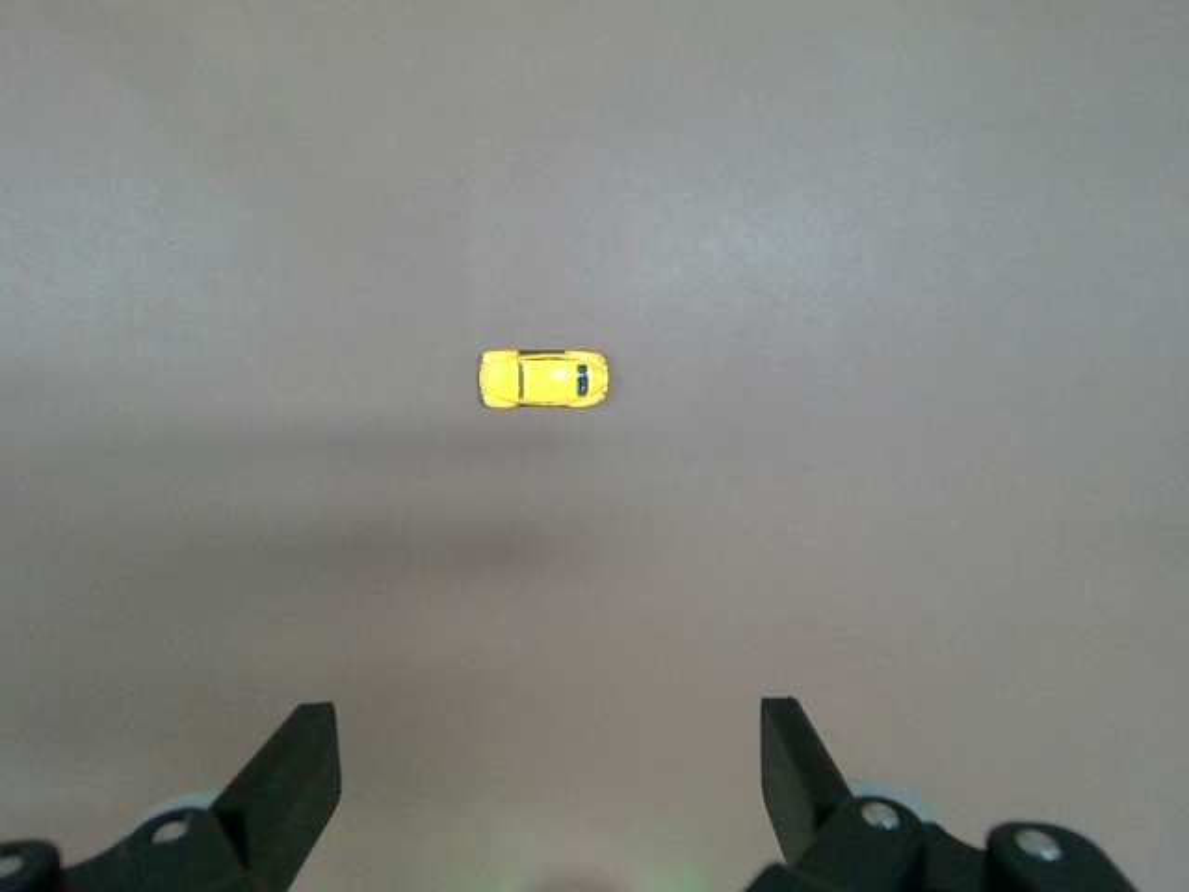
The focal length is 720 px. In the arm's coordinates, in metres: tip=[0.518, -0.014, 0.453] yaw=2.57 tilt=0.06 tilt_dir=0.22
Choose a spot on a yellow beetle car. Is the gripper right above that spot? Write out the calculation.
Yellow beetle car: pixel (571, 380)
Going straight down, the gripper lands at: (602, 435)
Error right in the picture: about -0.024 m
Error up in the picture: about 0.050 m
Picture right, in the arm's axes = (cos(yaw), sin(yaw)) = (cos(2.57), sin(2.57)) = (-0.841, 0.541)
Picture up, in the arm's axes = (-sin(yaw), cos(yaw)) = (-0.541, -0.841)
Move = error right * picture right + error up * picture up = -0.024 * (-0.841, 0.541) + 0.050 * (-0.541, -0.841) = (-0.007, -0.055) m
Goal = tip + move = (0.518, -0.014) + (-0.007, -0.055) = (0.511, -0.069) m
Length of the move = sqrt((-0.007)^2 + (-0.055)^2) = 0.055 m
Lined up (within 0.02 m)? 0.055 >= 0.02, so no
